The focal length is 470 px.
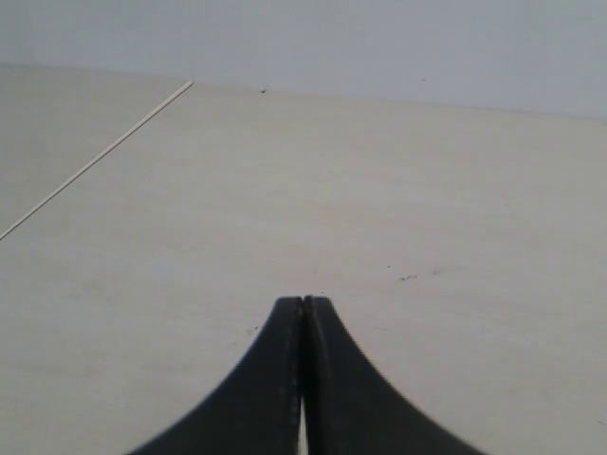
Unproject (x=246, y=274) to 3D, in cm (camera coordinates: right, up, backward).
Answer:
(-4.5, -5.5, -37.7)

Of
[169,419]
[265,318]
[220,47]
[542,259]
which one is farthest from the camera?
[220,47]

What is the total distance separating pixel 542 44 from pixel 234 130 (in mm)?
381

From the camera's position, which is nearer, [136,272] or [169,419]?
[169,419]

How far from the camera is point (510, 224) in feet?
1.388

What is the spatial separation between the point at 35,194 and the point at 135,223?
4.89 inches

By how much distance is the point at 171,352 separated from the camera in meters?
0.318

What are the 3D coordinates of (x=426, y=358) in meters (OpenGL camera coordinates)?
(0.082, -0.101, -0.310)

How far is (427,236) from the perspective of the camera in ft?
1.351

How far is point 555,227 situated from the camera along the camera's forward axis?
419 millimetres

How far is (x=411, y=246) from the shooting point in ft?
1.315

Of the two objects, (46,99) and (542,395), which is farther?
(46,99)

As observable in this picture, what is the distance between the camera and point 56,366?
1.021ft

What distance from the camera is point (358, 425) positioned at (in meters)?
0.065

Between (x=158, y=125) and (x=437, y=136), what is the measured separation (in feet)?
1.146

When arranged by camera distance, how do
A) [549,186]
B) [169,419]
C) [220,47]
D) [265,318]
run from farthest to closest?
1. [220,47]
2. [549,186]
3. [265,318]
4. [169,419]

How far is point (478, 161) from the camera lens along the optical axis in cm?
51.3

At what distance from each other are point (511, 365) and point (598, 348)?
6.3 cm

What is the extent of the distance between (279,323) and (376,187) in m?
0.388

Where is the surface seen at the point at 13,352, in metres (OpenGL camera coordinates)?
(-0.196, -0.099, -0.321)

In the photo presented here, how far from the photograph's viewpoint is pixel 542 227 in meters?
0.418

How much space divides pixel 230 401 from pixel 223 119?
568 mm

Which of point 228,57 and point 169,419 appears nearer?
point 169,419
